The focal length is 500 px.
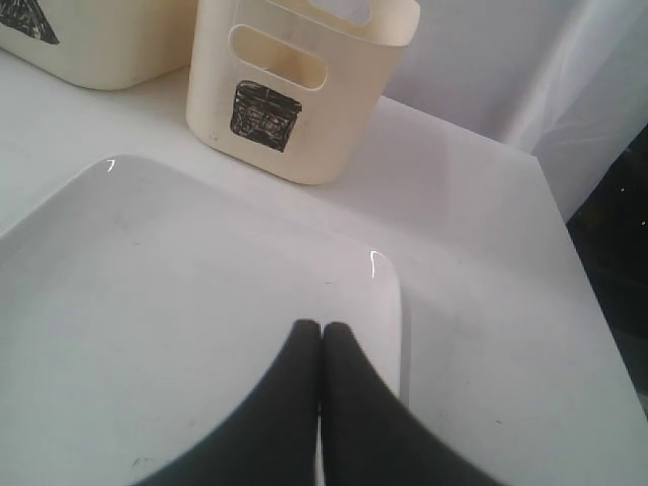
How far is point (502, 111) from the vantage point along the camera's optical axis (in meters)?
0.756

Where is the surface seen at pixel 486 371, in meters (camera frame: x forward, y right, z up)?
(0.367, 0.120, -0.108)

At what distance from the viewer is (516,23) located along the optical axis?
0.675 metres

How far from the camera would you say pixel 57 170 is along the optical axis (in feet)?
1.254

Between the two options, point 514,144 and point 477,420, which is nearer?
point 477,420

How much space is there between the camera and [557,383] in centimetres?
38.0

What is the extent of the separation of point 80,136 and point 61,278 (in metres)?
0.165

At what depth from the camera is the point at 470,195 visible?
570 millimetres

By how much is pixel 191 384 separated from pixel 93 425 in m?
0.053

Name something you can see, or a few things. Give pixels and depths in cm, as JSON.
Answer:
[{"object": "square bin", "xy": [293, 92], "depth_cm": 40.6}, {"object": "plate", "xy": [153, 304], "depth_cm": 31.5}]

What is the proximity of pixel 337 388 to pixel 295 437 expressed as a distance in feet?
0.057

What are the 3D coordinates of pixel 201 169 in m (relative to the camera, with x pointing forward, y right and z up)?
(0.443, -0.107, 0.048)

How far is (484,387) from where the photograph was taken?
1.161ft

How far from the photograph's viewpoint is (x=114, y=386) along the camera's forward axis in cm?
26.8

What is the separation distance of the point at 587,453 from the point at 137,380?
0.295 m

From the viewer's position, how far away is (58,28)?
42.8 centimetres

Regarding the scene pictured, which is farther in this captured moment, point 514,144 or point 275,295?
point 514,144

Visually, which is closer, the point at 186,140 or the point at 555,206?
the point at 186,140
